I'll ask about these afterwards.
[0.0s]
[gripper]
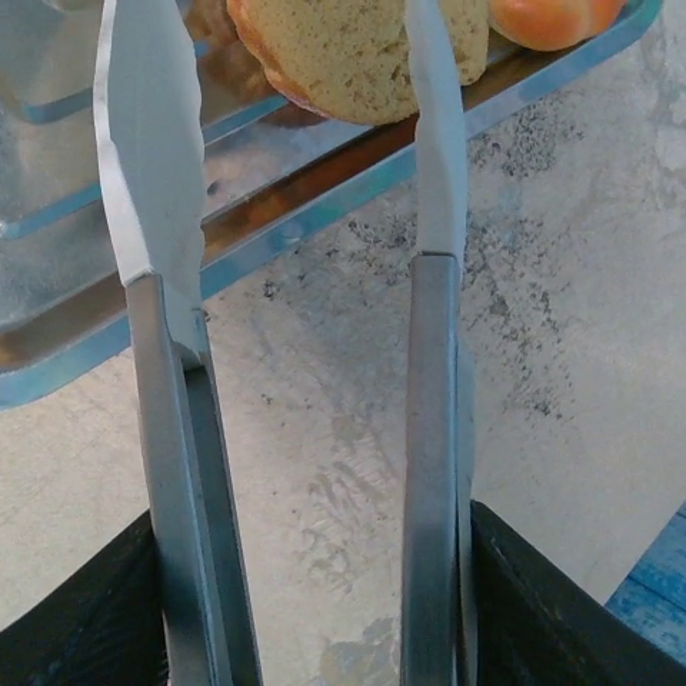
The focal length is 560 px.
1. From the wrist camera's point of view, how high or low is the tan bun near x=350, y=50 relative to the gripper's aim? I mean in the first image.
Up: 72 mm
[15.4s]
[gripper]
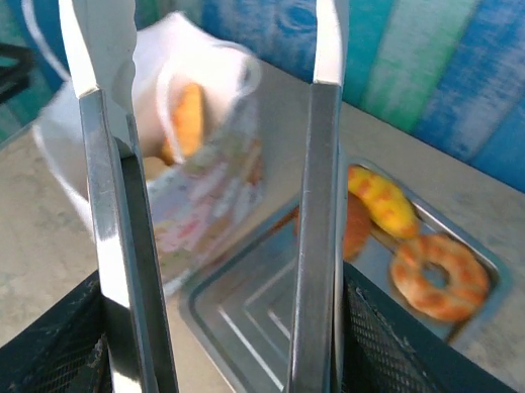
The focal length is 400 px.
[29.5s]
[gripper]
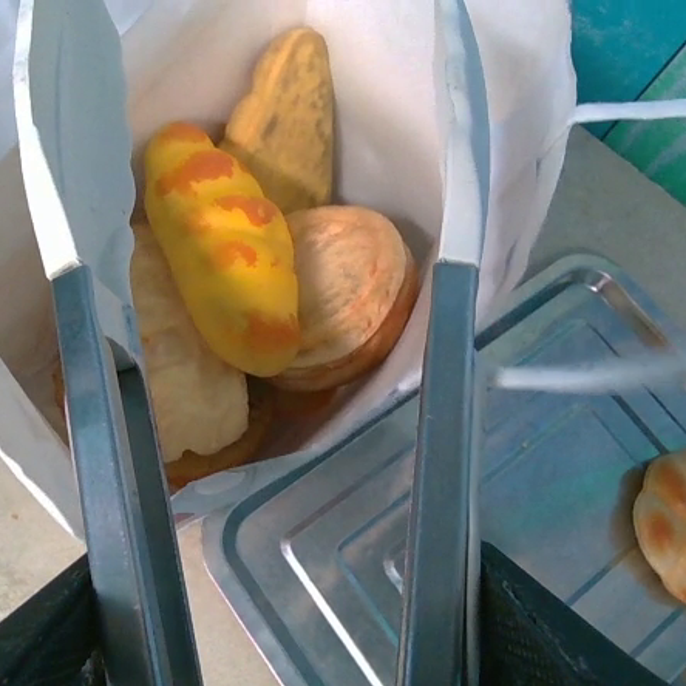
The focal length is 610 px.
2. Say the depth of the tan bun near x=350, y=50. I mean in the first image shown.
Around 166 mm
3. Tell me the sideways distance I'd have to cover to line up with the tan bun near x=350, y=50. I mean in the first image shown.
Right: 10 mm
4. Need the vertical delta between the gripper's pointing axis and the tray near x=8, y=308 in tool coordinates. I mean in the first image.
Up: 7 mm
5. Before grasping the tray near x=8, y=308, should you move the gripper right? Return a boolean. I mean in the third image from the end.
False
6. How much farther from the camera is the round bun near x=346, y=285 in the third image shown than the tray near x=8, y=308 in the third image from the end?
94 mm
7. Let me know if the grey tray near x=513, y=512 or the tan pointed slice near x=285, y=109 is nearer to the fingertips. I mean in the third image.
The tan pointed slice
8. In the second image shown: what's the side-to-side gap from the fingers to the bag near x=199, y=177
Left: 20 mm
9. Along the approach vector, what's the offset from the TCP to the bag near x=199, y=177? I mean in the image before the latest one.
Around 213 mm
